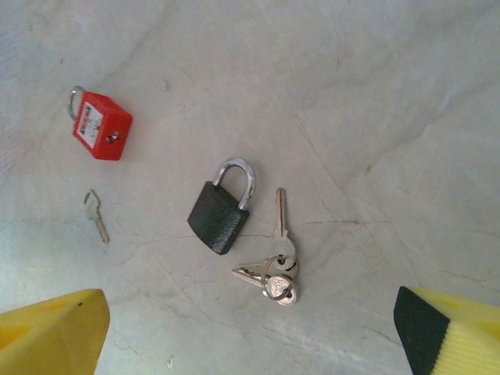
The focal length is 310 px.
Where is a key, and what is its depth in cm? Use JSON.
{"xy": [96, 216], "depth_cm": 26.1}
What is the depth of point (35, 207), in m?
0.347
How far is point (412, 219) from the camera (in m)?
0.120
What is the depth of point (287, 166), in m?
0.153
